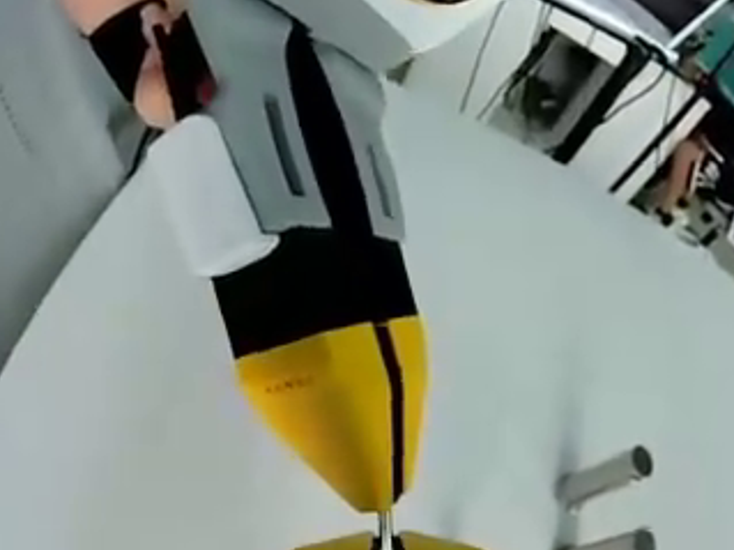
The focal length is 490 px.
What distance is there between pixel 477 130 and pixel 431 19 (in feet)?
1.28

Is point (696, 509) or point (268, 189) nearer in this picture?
point (268, 189)

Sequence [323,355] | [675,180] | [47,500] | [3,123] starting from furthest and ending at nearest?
[675,180] → [3,123] → [47,500] → [323,355]

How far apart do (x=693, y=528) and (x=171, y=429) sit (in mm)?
378

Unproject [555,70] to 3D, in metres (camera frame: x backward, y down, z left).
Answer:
(-2.267, -1.087, -0.979)

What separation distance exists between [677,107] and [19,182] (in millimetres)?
2081

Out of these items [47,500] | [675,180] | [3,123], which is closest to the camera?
[47,500]

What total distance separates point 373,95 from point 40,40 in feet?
0.69

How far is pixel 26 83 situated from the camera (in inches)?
8.46

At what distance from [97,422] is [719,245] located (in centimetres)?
266.5

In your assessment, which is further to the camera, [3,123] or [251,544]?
[3,123]

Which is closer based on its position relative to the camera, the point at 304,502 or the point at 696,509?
the point at 304,502

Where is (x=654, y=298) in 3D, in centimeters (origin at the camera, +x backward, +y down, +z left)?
(-43.9, 1.8, -29.4)

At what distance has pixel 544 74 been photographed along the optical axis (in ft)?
7.76

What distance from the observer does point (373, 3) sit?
0.11 metres

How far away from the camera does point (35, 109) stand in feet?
0.74

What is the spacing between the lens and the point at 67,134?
0.820 ft

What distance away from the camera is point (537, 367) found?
31.9 centimetres

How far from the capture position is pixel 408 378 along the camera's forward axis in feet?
0.39

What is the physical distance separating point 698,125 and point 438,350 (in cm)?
211.1

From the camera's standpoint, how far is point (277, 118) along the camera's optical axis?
0.329ft

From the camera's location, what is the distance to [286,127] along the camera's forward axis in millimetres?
101

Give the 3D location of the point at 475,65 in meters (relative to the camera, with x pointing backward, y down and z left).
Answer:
(-1.836, -0.861, -0.438)
